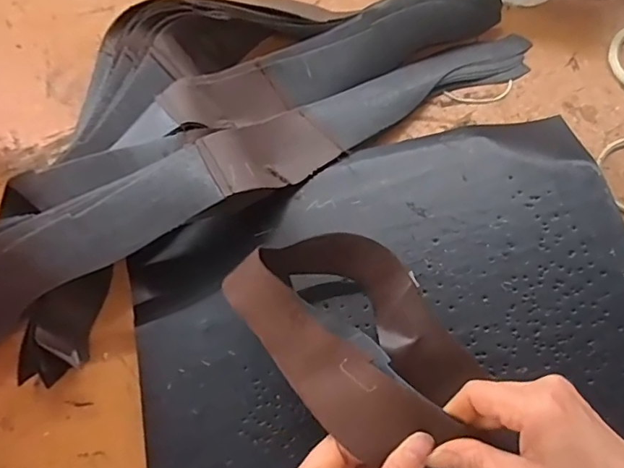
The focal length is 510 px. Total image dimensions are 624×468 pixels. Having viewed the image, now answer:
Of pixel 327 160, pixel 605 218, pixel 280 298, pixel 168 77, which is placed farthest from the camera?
pixel 168 77

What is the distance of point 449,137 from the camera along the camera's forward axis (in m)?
0.472

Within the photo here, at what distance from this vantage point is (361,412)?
293 mm

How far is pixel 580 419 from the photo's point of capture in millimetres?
243

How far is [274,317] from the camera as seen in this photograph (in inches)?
14.00

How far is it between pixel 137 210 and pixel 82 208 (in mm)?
36

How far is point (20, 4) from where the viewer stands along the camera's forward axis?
25.21 inches

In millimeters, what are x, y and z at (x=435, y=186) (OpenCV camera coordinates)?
(111, -42, 447)

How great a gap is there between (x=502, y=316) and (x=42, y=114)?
1.570ft

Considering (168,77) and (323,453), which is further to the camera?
(168,77)

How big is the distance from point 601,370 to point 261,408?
0.862ft

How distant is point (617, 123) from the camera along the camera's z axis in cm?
46.5

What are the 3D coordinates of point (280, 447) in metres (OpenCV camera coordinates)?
(-0.021, 0.157, 0.378)

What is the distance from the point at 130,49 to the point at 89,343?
26.8 cm

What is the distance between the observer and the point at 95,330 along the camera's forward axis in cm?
46.5

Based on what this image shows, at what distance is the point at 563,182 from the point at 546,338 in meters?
0.144

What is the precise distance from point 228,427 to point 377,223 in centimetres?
19.8

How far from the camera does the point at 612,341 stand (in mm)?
362

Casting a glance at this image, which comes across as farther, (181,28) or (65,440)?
(181,28)

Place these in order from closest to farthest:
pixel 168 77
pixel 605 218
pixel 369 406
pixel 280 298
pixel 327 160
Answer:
pixel 369 406, pixel 280 298, pixel 605 218, pixel 327 160, pixel 168 77

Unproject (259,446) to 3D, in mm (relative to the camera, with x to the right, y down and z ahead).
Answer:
(-36, 156, 380)

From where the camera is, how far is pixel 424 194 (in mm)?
446

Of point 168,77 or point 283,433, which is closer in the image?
point 283,433
